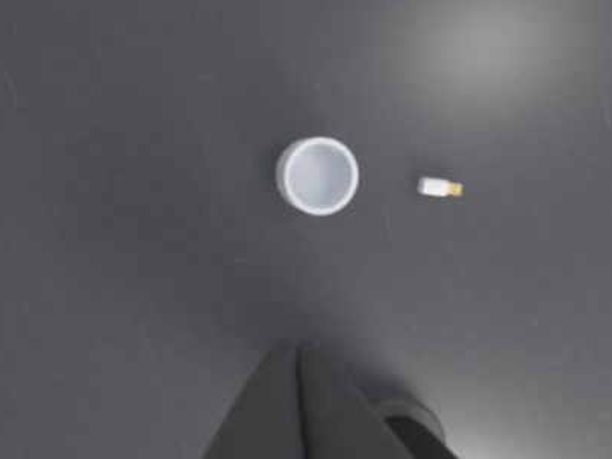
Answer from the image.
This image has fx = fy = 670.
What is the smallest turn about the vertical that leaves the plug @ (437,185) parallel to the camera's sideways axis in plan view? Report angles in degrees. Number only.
8

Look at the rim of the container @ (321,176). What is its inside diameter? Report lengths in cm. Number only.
4.6

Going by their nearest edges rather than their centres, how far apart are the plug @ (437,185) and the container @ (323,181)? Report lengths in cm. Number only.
6.1

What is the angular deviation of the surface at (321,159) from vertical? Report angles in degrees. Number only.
90

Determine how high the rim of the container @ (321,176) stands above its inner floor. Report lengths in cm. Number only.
2.1

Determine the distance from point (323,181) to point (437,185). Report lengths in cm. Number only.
9.0

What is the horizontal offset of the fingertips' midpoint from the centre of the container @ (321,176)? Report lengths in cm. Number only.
10.2

